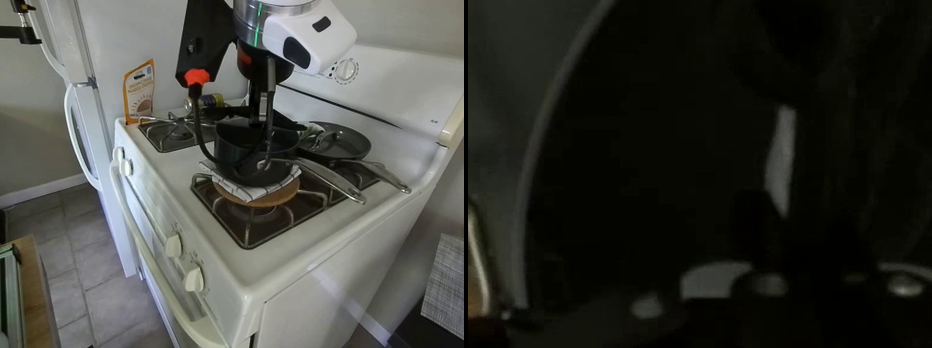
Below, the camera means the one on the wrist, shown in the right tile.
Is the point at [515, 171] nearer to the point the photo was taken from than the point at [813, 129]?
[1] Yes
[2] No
[2]

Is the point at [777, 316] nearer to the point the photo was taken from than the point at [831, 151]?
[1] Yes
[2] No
[1]

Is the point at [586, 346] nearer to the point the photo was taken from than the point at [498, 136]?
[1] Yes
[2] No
[1]

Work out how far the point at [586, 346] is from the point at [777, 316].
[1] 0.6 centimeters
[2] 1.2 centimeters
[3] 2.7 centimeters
[3]

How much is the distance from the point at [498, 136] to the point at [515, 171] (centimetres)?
1.3 centimeters

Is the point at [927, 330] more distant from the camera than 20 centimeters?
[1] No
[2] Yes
[1]

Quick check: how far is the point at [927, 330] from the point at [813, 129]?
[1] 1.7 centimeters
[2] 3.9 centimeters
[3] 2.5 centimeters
[2]

